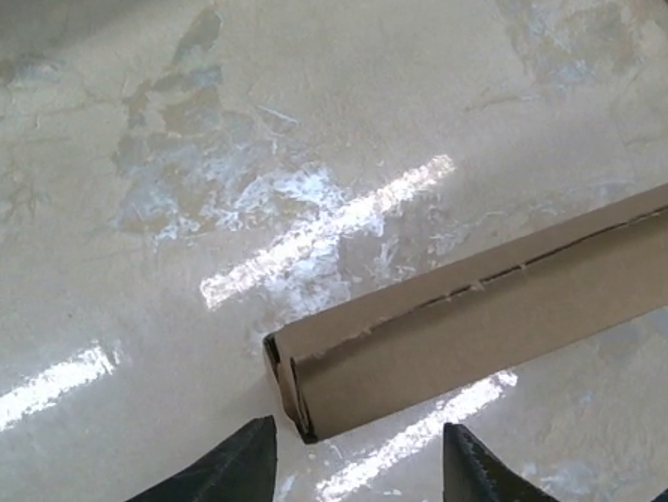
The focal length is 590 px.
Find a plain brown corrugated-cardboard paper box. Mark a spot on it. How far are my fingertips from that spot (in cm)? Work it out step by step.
Where the fingertips would meet: at (357, 434), depth ≈ 14.8 cm
Plain brown corrugated-cardboard paper box: at (432, 333), depth ≈ 15.9 cm
Ahead = object depth − fingertip depth = 15.9 − 14.8 = 1.1 cm
Right of the fingertips ≈ 2.0 cm
Down from the fingertips ≈ -2.6 cm
Straight-line distance = √(ahead² + right² + down²) = √(1.1² + 2.0² + (-2.6)²) = 3.5 cm
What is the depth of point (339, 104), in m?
0.29
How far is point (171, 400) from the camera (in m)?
0.27
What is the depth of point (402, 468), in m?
0.29
